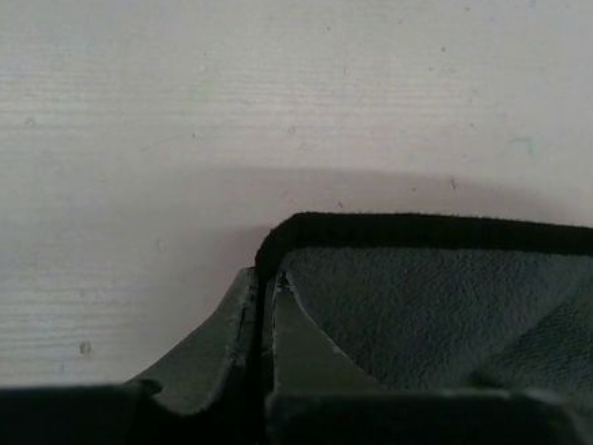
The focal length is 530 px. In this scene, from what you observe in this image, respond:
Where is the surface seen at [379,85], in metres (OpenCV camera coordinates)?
(0.034, -0.056, 0.212)

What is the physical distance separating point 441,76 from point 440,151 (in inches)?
1.25

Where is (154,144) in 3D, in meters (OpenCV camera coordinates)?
(-0.054, -0.029, 0.197)

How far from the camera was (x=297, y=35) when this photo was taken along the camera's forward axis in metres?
0.204

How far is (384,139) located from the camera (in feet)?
0.703

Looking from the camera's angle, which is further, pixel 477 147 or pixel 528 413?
pixel 477 147

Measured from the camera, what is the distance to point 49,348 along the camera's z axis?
196mm

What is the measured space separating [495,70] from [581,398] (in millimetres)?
145

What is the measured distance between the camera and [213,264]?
0.673ft

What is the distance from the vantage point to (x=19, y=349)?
0.637ft

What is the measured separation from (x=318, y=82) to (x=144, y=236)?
0.090 m

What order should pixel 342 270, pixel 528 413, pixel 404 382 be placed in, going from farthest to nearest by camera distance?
1. pixel 404 382
2. pixel 342 270
3. pixel 528 413

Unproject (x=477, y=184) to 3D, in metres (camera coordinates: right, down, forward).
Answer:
(0.077, -0.017, 0.224)

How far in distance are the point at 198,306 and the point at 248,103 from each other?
0.266 ft

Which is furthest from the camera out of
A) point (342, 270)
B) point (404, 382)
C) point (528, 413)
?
point (404, 382)

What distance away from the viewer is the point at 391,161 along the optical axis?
21.5 cm

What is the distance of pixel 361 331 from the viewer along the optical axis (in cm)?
19.5

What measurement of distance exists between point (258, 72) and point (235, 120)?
0.021 meters

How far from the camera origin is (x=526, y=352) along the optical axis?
0.215m

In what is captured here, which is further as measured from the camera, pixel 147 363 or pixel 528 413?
pixel 147 363

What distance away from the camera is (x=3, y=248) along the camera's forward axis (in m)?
0.190

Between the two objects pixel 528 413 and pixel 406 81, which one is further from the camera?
pixel 406 81

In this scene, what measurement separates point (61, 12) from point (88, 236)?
0.271 feet
